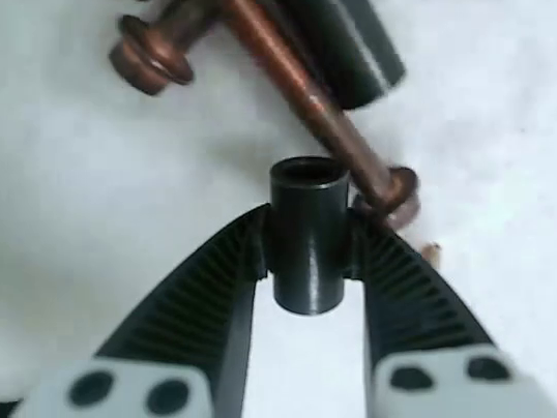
1. Does the black sleeve near (309,233) fit in 1.8 in of space side to side? Answer in JSON.
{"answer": true}
2. How far is the long copper bolt near (313,108) from where the picture was taken (inches)? Round it. Answer in JSON.
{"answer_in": 4}
3. Depth of the black sleeve near (309,233) from the viewer (inches)? Round it. Answer in JSON.
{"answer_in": 5}
